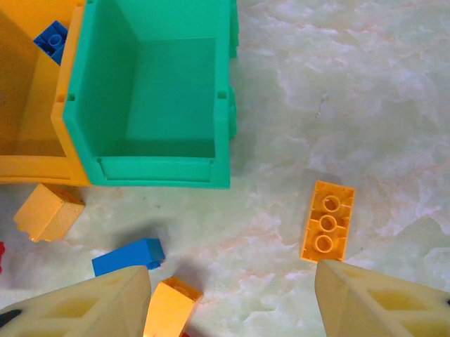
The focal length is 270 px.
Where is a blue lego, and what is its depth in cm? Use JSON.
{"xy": [144, 252], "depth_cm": 21.6}
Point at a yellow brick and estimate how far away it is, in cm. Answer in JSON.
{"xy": [47, 214], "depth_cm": 23.3}
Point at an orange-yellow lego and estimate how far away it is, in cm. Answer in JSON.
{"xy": [332, 203], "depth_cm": 22.1}
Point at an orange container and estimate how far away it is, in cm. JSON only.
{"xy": [38, 161], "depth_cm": 23.2}
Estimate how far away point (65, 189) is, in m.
0.270
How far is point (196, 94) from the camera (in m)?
0.278
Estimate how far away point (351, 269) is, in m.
0.081
